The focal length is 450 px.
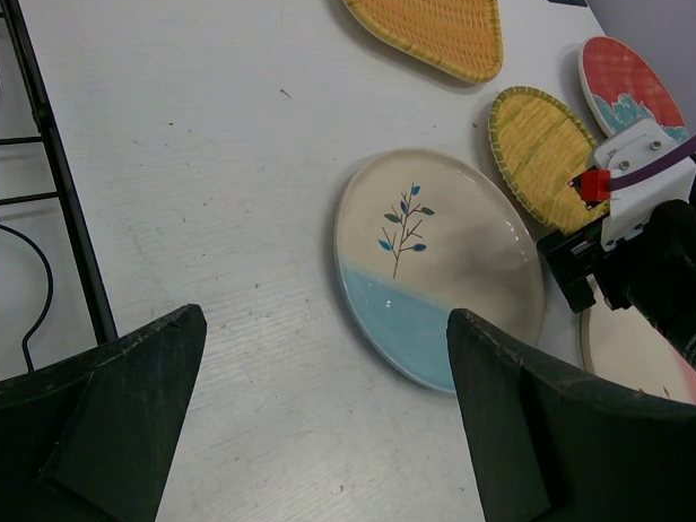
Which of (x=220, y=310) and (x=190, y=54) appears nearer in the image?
(x=220, y=310)

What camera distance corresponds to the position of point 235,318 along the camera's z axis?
0.277 metres

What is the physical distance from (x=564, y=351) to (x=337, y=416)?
23.7 centimetres

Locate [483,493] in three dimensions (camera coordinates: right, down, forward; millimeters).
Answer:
(34, 59, 112)

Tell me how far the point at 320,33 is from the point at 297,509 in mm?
378

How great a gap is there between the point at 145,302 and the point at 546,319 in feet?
1.109

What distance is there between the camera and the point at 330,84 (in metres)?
0.383

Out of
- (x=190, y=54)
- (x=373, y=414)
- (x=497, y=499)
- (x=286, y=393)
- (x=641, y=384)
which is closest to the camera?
(x=497, y=499)

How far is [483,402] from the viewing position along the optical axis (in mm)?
112

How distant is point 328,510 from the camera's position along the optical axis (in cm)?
26.3

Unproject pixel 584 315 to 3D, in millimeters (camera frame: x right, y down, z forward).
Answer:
(228, 53, 428)

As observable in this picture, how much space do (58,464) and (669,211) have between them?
32.7 cm

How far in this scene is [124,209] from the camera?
0.880ft

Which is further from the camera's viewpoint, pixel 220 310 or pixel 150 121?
pixel 150 121

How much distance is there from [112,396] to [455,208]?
341 millimetres

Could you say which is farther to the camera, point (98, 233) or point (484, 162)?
point (484, 162)

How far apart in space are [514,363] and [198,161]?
0.265 metres

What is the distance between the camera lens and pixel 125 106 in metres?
0.291

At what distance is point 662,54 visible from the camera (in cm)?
68.2

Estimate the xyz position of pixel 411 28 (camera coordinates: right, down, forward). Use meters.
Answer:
(0.064, -0.233, 0.446)

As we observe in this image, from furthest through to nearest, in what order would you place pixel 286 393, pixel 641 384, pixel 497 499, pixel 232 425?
pixel 641 384, pixel 286 393, pixel 232 425, pixel 497 499

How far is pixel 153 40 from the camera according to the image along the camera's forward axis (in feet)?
1.040

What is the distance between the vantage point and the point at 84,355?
9.8 cm
